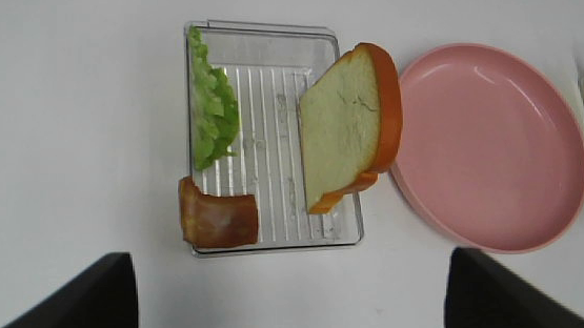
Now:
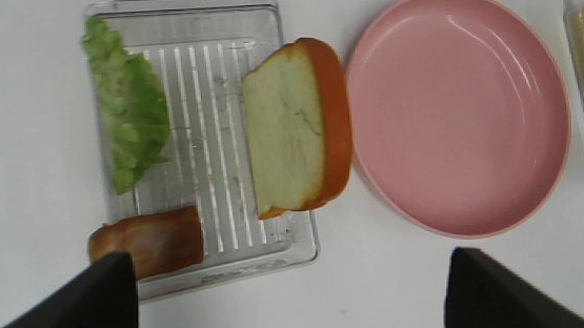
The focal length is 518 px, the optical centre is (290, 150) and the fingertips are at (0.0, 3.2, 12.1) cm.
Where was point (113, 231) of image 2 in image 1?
[192, 189]
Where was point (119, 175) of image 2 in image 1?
[202, 145]
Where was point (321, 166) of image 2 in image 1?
[375, 136]
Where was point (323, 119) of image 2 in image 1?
[379, 98]
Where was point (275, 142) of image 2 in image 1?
[330, 136]
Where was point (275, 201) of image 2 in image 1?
[326, 188]
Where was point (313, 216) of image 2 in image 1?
[359, 207]
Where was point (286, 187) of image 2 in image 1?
[339, 170]
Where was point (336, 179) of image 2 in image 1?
[387, 148]
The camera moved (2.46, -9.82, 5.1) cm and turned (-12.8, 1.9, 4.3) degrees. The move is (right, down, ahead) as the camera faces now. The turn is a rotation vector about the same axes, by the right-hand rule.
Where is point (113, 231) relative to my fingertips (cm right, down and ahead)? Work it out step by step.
Match in image 1: (192, 189)
Lens distortion: small
Corrected for the turn = (192, 189) rotated by (12.8, -1.9, -4.3) degrees = (172, 81)
Parallax in y = 81 - 231 = -150 px
Pixels from centre = 81 - 150 = -69 px
Depth = (focal length * move down - pixels from centre * move ahead) / parallax = (518 * (-9.82) - (-69) * 5.1) / (-150) = (-5086.76 - (-351.9)) / (-150) = -4734.86 / (-150) = 31.6 cm
Right of the camera = (x - centre x) * depth / focal length = (113 - 290) * 31.6 / 518 = -10.8 cm
Down from the camera = (y - centre y) * depth / focal length = (231 - 150) * 31.6 / 518 = 4.9 cm
From the fingertips = (right, down, depth) - fingertips = (-10.8, 4.9, 31.6) - (0.0, 3.2, 12.1) = (-10.8, 1.7, 19.5) cm
Would the fingertips close on that exact spot? no
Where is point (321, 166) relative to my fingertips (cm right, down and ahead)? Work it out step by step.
Match in image 1: (375, 136)
Lens distortion: small
Corrected for the turn = (375, 136) rotated by (12.8, -1.9, -4.3) degrees = (354, 12)
Parallax in y = 12 - 166 = -154 px
Pixels from centre = 12 - 150 = -138 px
Depth = (focal length * move down - pixels from centre * move ahead) / parallax = (518 * (-9.82) - (-138) * 5.1) / (-154) = (-5086.76 - (-703.8)) / (-154) = -4382.96 / (-154) = 28.5 cm
Right of the camera = (x - centre x) * depth / focal length = (321 - 290) * 28.5 / 518 = 1.7 cm
Down from the camera = (y - centre y) * depth / focal length = (166 - 150) * 28.5 / 518 = 0.9 cm
From the fingertips = (right, down, depth) - fingertips = (1.7, 0.9, 28.5) - (0.0, 3.2, 12.1) = (1.7, -2.3, 16.4) cm
Would the fingertips close on that exact spot? no
